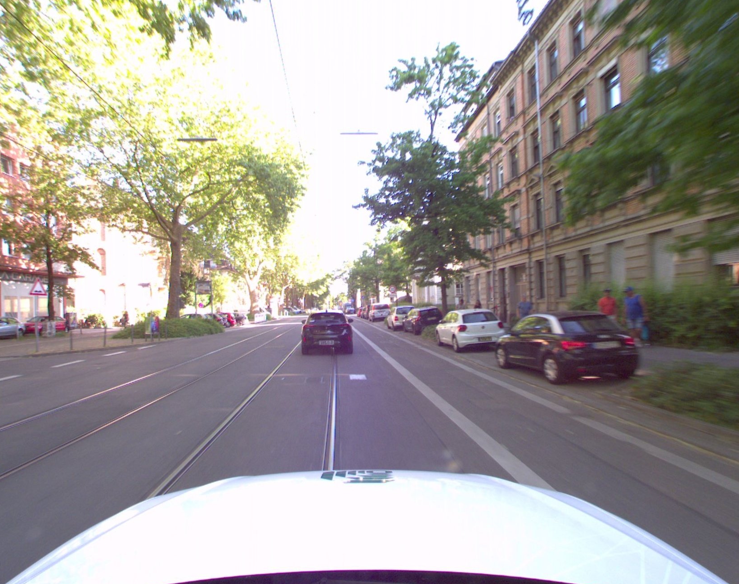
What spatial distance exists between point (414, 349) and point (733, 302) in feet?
30.0

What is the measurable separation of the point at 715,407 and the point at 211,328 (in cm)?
2850

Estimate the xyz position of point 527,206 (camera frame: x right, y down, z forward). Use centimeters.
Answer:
(860, -460, 2441)

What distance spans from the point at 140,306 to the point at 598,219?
47.9m

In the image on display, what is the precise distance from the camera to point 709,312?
1133 cm

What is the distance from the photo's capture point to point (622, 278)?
1725 cm

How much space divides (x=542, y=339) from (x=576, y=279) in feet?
39.8

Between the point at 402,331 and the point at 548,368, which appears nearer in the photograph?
the point at 548,368

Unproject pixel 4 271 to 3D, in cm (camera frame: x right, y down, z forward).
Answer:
(-2494, -135, 2877)

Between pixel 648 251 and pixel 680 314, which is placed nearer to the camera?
pixel 680 314

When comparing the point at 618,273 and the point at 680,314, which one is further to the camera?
the point at 618,273

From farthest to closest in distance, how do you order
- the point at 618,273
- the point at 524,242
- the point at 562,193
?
the point at 524,242 > the point at 618,273 > the point at 562,193

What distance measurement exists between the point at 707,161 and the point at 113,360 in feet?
50.6

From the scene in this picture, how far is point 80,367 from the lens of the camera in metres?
12.4

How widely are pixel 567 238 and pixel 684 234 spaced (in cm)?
1558

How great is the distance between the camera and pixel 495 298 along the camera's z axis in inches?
1160

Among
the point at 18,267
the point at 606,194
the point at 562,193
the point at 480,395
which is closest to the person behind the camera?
the point at 606,194

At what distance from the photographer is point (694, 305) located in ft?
38.9

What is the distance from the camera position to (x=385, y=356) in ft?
44.7

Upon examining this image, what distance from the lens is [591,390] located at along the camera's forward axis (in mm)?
8090

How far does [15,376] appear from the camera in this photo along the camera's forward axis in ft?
36.3

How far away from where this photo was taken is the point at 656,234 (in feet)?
50.9

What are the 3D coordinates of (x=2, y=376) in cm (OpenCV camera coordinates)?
(-963, 220, 1095)
